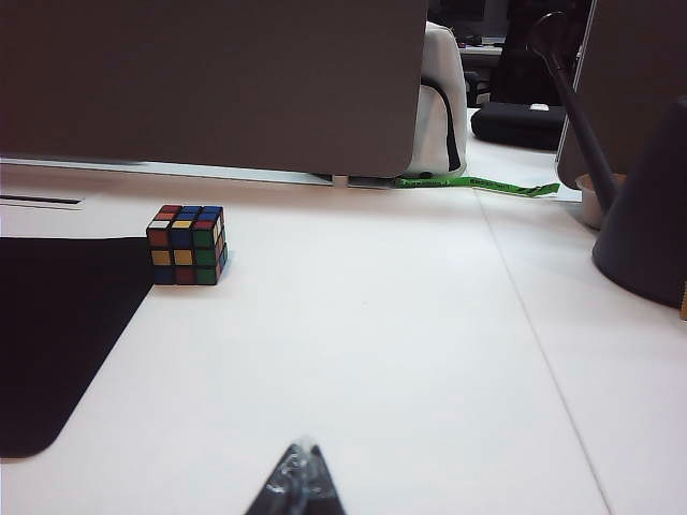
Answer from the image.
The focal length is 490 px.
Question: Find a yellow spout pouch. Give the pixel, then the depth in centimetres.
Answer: yellow spout pouch not visible

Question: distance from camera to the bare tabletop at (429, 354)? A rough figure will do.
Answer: roughly 38 cm

